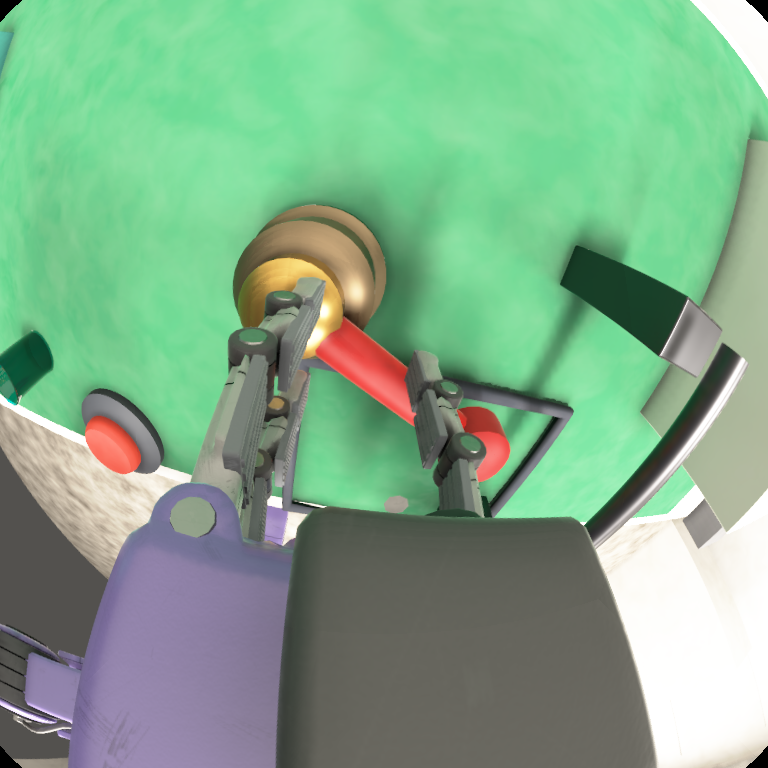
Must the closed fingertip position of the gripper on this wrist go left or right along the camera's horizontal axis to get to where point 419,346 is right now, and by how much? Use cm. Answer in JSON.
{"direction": "right", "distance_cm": 4.2}

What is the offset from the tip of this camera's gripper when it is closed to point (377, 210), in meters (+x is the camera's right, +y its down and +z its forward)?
(0.006, -0.123, 0.056)

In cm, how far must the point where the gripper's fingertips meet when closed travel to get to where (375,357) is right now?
3.0

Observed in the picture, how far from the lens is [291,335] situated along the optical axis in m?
0.094

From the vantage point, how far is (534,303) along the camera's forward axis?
9.88 inches

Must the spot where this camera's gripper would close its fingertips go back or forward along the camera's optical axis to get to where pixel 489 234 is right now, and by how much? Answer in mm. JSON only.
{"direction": "forward", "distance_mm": 66}

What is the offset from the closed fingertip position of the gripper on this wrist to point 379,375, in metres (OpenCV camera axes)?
(0.008, -0.001, 0.029)

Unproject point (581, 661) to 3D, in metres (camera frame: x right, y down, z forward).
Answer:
(0.016, 0.022, 0.015)

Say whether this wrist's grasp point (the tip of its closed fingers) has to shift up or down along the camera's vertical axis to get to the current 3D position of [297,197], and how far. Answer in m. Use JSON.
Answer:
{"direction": "up", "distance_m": 0.134}

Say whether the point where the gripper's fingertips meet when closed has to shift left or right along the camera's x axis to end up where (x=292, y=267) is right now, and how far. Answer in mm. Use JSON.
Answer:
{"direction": "left", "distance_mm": 35}

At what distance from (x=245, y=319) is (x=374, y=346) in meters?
0.075

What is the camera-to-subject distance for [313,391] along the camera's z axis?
0.978ft

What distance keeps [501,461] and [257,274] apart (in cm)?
19.7

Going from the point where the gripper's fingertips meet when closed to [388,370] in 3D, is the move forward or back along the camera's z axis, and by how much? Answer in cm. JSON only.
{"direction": "forward", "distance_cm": 3.1}

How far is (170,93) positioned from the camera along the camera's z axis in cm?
13.6

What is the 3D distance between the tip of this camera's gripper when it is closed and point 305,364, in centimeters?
12.2

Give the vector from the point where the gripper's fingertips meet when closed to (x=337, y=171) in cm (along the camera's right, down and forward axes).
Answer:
(-2.3, -14.9, 3.9)

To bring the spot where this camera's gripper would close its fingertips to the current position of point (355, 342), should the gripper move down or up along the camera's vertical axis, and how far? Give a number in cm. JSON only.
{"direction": "up", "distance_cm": 1.9}

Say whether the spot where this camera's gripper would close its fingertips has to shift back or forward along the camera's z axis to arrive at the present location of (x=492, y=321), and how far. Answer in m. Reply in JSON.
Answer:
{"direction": "forward", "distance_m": 0.107}

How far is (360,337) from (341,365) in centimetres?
1.9
